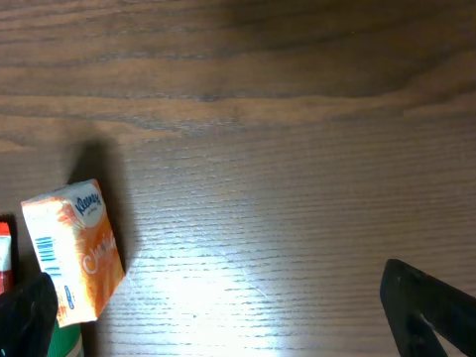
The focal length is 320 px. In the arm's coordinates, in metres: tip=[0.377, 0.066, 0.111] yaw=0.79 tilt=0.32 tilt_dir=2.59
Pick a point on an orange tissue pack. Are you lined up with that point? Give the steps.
Orange tissue pack: at (74, 253)
Going straight down, the gripper lands at: (224, 208)
Offset right in the picture ≈ -0.079 m
Offset up in the picture ≈ -0.016 m
Picture right, in the arm's axes = (cos(yaw), sin(yaw)) = (cos(0.79), sin(0.79)) = (0.704, 0.710)
Picture up, in the arm's axes = (-sin(yaw), cos(yaw)) = (-0.710, 0.704)
Move = offset right × picture right + offset up × picture up = -0.079 × (0.704, 0.710) + (-0.016) × (-0.710, 0.704) = (-0.044, -0.067) m
Target = tip + move = (0.377, 0.066) + (-0.044, -0.067) = (0.333, -0.001) m
Distance to move = √((-0.044)² + (-0.067)²) = 0.080 m
Lined up (within 0.02 m)? 0.080 ≥ 0.02, so no
